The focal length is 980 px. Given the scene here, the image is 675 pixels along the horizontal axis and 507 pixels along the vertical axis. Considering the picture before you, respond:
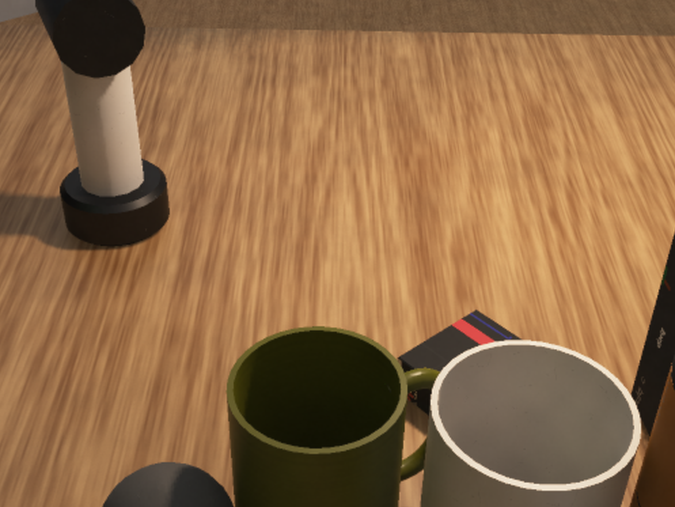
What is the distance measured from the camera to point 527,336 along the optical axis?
630 mm

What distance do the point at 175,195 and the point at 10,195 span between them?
0.127m

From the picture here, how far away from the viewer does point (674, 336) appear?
0.521 metres

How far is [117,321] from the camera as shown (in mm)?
636

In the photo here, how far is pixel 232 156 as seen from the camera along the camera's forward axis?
0.806m

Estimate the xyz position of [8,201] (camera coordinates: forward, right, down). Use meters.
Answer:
(0.748, -0.251, -0.039)

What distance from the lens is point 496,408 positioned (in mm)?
483

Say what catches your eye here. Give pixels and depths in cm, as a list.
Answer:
- mug (319, 491): 42.1 cm

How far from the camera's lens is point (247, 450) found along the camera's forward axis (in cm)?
42.4

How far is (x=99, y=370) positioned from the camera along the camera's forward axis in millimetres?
599

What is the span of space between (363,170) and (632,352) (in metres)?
0.273

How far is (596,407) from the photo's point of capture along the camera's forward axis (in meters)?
0.456

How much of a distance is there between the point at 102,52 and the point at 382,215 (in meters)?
0.240

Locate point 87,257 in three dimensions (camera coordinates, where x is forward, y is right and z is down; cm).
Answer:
(69.2, -17.7, 0.3)
